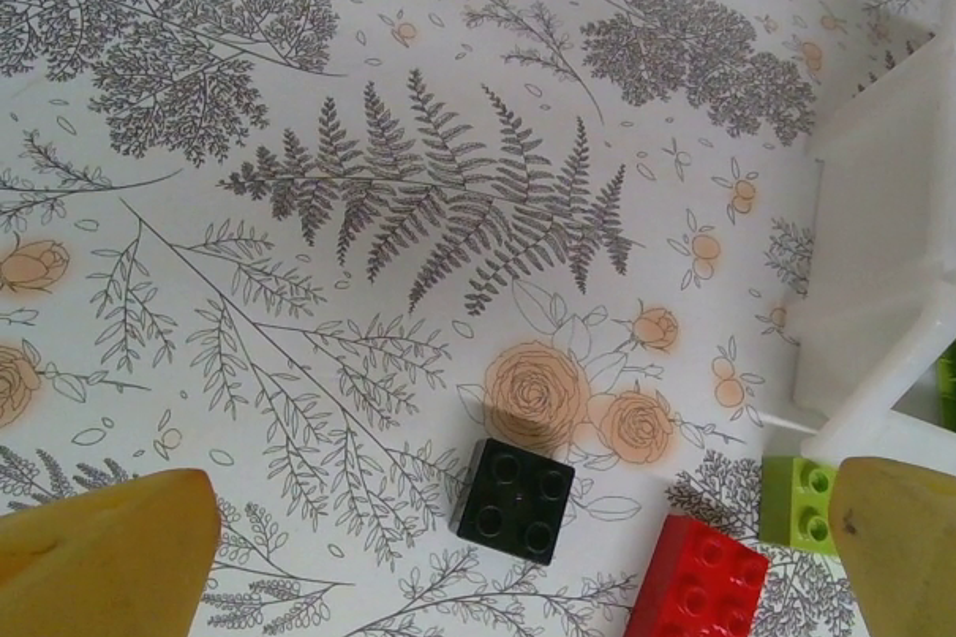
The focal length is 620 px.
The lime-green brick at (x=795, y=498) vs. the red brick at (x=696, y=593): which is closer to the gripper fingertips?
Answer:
The red brick.
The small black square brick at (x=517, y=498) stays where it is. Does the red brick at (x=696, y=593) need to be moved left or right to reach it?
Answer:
Left.
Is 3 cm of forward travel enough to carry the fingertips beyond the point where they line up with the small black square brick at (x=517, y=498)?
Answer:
No.
